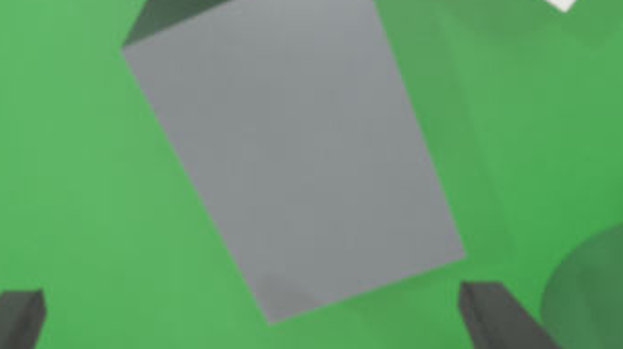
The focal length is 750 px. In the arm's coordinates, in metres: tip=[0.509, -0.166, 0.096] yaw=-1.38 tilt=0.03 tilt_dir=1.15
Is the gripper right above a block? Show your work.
Block: at (295, 122)
Spot straight below the gripper: (255, 136)
Error right in the image ≈ 0.009 m
Error up in the image ≈ 0.003 m
Image right, in the arm's axes = (cos(yaw), sin(yaw)) = (cos(-1.38), sin(-1.38)) = (0.190, -0.982)
Image up, in the arm's axes = (-sin(yaw), cos(yaw)) = (0.982, 0.190)
Move = error right × image right + error up × image up = 0.009 × (0.190, -0.982) + 0.003 × (0.982, 0.190) = (0.005, -0.008) m
New position = tip + move = (0.509, -0.166) + (0.005, -0.008) = (0.514, -0.174) m
Length of the move = √(0.005² + (-0.008)²) = 0.009 m
Lined up (within 0.02 m)? 0.009 < 0.02, so yes
